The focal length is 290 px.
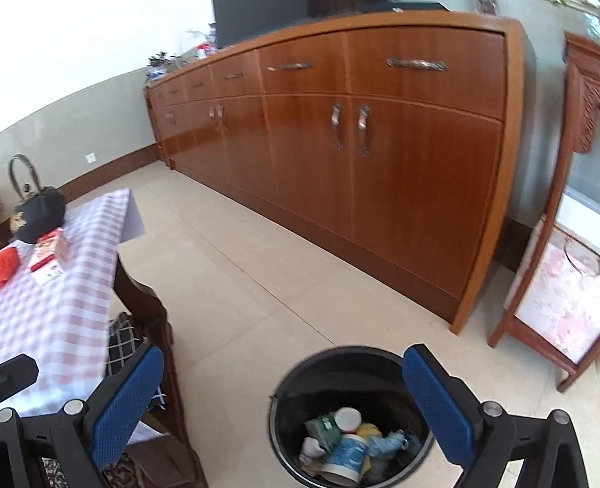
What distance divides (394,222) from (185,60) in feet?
6.71

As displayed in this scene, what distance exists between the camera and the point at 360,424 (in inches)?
18.58

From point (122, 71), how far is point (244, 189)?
2019 mm

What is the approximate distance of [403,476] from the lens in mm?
252

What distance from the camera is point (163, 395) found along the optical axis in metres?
0.50

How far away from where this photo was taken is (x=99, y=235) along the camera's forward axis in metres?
0.40

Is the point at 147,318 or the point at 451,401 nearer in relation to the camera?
the point at 451,401

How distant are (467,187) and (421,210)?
0.14 meters

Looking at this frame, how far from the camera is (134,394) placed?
0.241 ft

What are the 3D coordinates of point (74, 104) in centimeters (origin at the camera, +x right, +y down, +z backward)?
(-196.9, -130.4, -175.3)

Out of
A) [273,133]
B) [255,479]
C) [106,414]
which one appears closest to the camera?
[106,414]

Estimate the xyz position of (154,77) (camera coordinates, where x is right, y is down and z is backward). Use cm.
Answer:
(-123.4, -148.7, -198.1)

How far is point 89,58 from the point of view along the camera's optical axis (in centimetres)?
165.7

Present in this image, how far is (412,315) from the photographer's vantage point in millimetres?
768

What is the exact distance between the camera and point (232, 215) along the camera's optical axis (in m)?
1.35

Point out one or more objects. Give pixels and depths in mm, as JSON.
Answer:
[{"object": "bin", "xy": [354, 417], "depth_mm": 472}, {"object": "printed cup", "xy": [343, 451], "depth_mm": 387}]

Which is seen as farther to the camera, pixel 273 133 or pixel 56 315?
pixel 273 133

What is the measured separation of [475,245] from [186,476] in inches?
29.04
